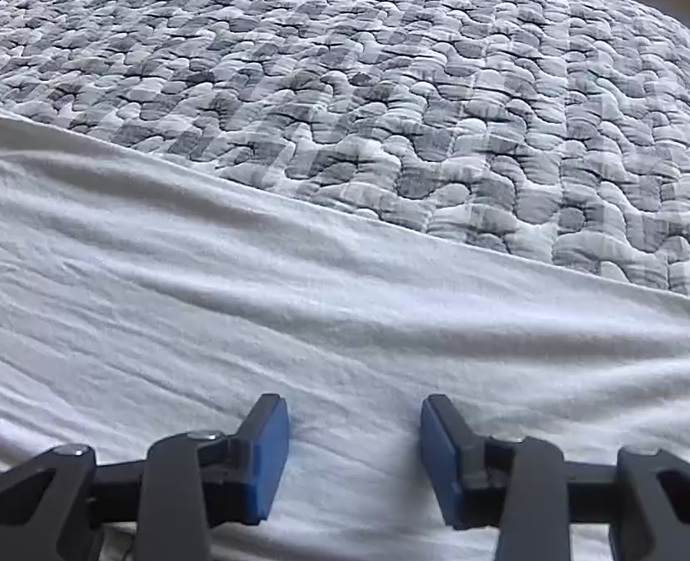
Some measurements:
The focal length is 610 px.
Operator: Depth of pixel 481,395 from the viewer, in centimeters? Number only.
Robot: 17.2
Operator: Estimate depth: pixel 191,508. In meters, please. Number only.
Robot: 0.074
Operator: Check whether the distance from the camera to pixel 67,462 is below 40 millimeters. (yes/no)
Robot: No.
